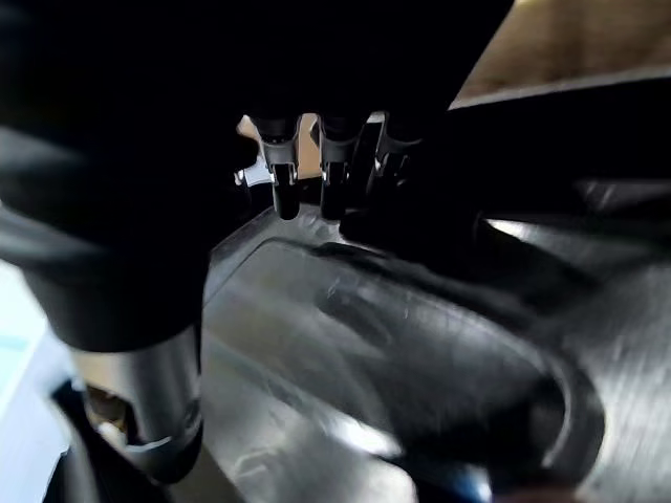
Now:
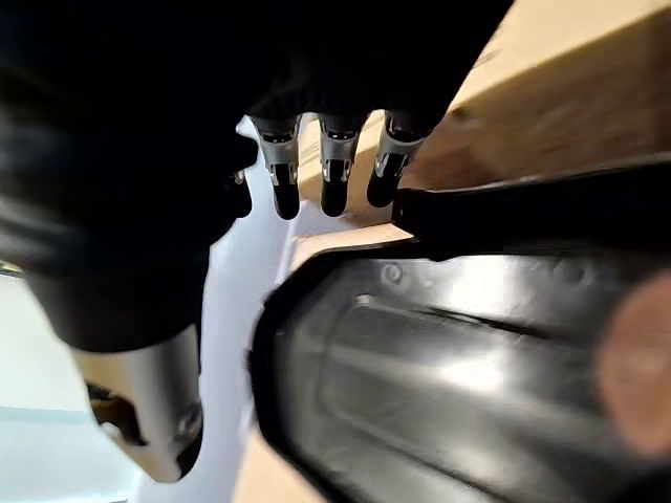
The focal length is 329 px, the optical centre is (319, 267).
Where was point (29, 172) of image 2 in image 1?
on the gripper
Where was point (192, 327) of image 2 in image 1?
on the gripper
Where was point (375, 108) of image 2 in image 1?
on the gripper
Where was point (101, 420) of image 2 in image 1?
on the gripper
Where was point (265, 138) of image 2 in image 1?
on the gripper
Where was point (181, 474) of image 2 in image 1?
on the gripper
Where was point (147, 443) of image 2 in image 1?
on the gripper
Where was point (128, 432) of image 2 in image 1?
on the gripper
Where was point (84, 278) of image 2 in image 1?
on the gripper
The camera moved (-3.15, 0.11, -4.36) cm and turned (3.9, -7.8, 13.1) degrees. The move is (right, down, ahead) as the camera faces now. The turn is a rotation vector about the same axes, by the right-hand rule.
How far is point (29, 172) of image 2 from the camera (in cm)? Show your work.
Match in image 1: it moves with the camera, so can't triangulate
Depth by eye ≈ 4.1 cm
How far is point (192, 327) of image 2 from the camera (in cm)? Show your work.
Match in image 1: it moves with the camera, so can't triangulate
Depth by eye ≈ 6.9 cm
